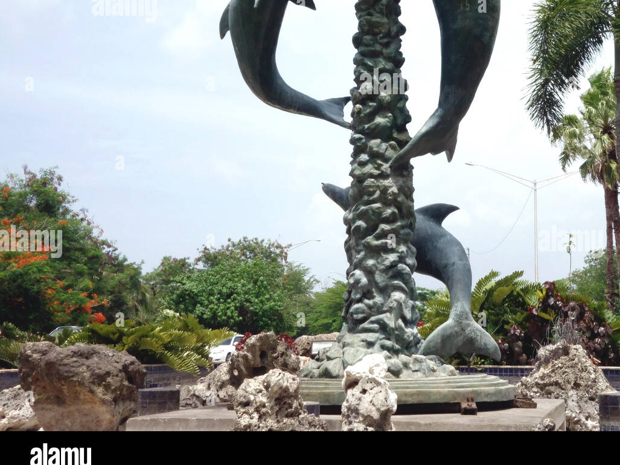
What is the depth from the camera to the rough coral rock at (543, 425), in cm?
643.8
